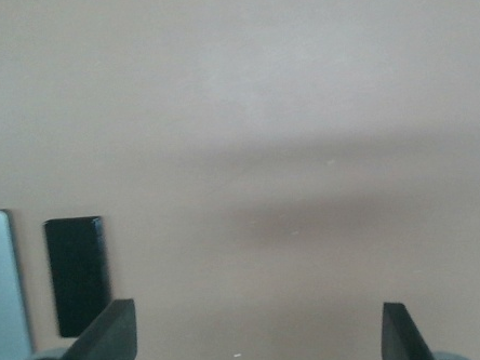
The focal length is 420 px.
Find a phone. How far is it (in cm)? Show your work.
Position in the image: (77, 272)
Endpoints: (52, 280), (108, 272)
Apparent size = √((108 − 52)² + (280 − 272)²) = 57 px
Real size ≈ 7.5 cm
Depth = focal length × real size / apparent size = 420 × 7.5 / 57 = 55.3 cm
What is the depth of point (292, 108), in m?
0.503
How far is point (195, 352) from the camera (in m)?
0.547
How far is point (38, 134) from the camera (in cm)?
51.3
